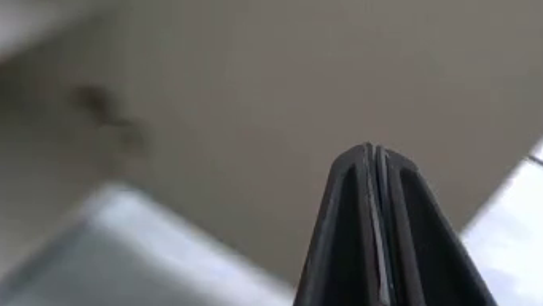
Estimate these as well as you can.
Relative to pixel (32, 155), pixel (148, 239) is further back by 10.3 cm.
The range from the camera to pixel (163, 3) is 48.7 cm.
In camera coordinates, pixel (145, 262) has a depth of 75.0 cm.
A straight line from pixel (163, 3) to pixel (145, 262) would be 39.7 cm long.
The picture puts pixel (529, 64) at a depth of 36.2 cm.
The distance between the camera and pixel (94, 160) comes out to 69.6 cm.
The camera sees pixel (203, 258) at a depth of 77.8 cm.
